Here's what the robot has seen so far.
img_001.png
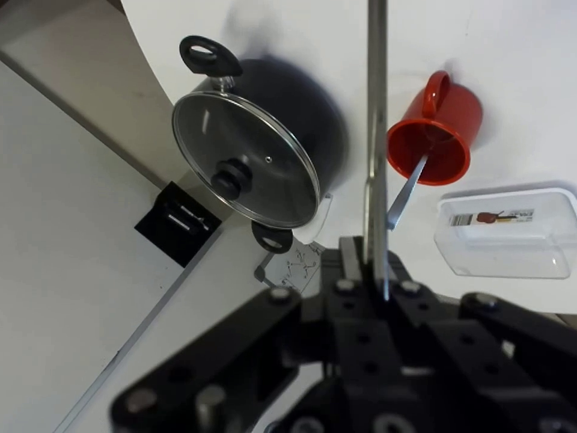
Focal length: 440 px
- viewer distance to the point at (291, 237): 716 millimeters
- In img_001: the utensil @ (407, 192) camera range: 510 millimeters
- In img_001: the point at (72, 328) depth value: 1208 millimeters
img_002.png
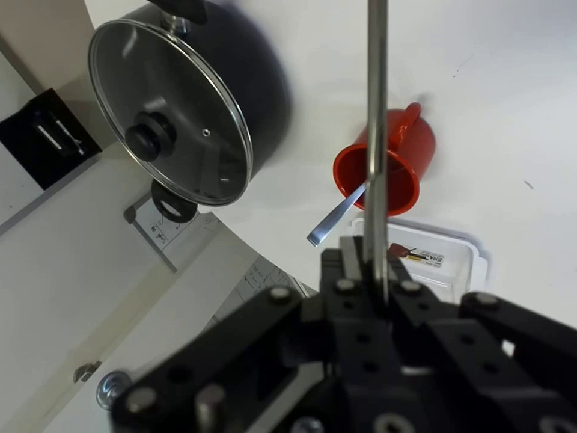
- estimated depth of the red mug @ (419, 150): 441 millimeters
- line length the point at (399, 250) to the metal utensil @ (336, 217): 111 millimeters
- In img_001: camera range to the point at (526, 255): 513 millimeters
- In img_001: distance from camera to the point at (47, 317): 1193 millimeters
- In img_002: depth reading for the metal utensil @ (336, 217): 483 millimeters
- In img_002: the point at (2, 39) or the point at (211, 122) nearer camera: the point at (211, 122)
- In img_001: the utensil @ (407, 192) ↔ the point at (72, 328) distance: 1071 millimeters
